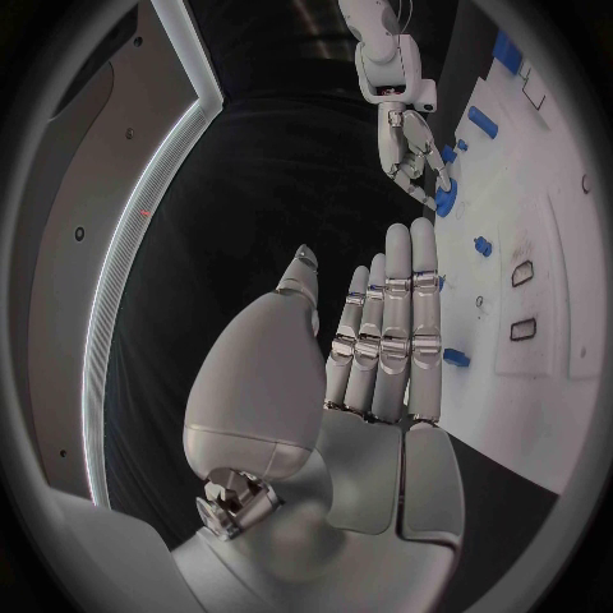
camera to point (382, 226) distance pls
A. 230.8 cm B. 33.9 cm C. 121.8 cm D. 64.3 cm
D.
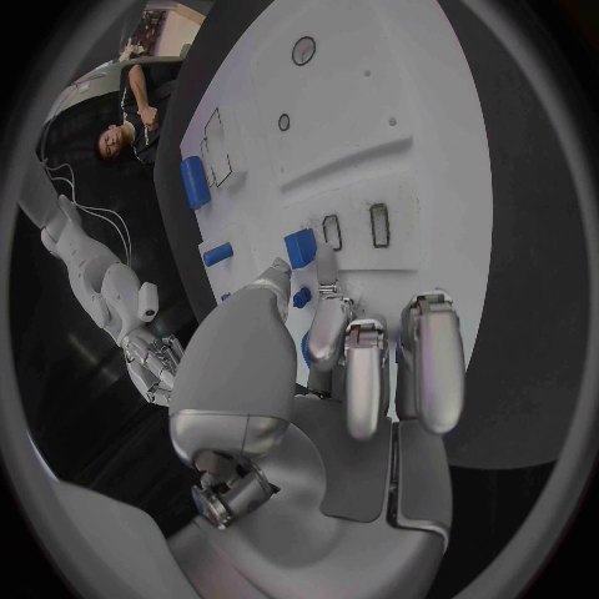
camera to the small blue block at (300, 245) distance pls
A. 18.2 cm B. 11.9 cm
B.
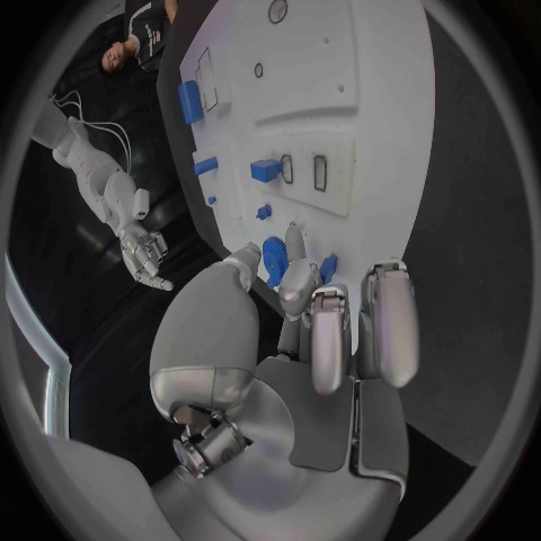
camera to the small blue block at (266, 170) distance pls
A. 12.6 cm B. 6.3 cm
A.
